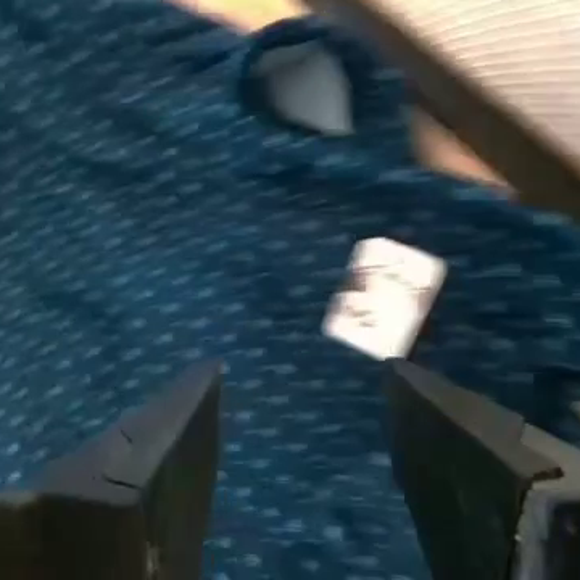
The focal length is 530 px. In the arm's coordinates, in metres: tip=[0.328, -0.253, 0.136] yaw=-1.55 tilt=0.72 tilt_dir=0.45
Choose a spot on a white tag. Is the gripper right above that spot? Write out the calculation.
White tag: pixel (381, 306)
Spot straight below the gripper: (381, 413)
Error right in the image: about 0.003 m
Error up in the image: about 0.046 m
Image right, in the arm's axes = (cos(yaw), sin(yaw)) = (cos(-1.55), sin(-1.55)) = (0.021, -1.000)
Image up, in the arm's axes = (-sin(yaw), cos(yaw)) = (1.000, 0.021)
Move = error right * image right + error up * image up = 0.003 * (0.021, -1.000) + 0.046 * (1.000, 0.021) = (0.046, -0.002) m
New position = tip + move = (0.328, -0.253) + (0.046, -0.002) = (0.374, -0.255) m
Distance to move = sqrt(0.046^2 + (-0.002)^2) = 0.046 m
Lined up (within 0.02 m)? 0.046 >= 0.02, so no
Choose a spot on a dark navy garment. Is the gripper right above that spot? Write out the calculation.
Dark navy garment: pixel (76, 227)
Spot straight below the gripper: (381, 413)
Error right in the image: about -0.169 m
Error up in the image: about 0.110 m
Image right, in the arm's axes = (cos(yaw), sin(yaw)) = (cos(-1.55), sin(-1.55)) = (0.021, -1.000)
Image up, in the arm's axes = (-sin(yaw), cos(yaw)) = (1.000, 0.021)
Move = error right * image right + error up * image up = -0.169 * (0.021, -1.000) + 0.110 * (1.000, 0.021) = (0.106, 0.171) m
New position = tip + move = (0.328, -0.253) + (0.106, 0.171) = (0.434, -0.082) m
Distance to move = sqrt(0.106^2 + 0.171^2) = 0.201 m
Lined up (within 0.02 m)? 0.201 >= 0.02, so no
